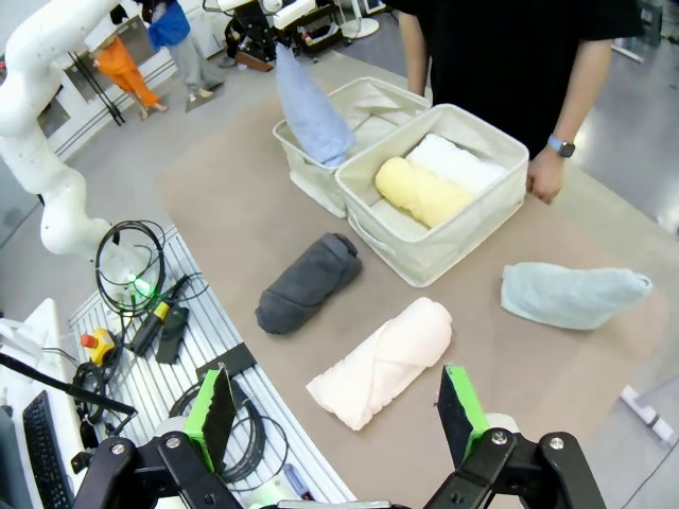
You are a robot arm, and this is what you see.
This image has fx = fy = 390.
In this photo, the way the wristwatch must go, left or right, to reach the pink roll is left.
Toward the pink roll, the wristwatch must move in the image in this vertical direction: down.
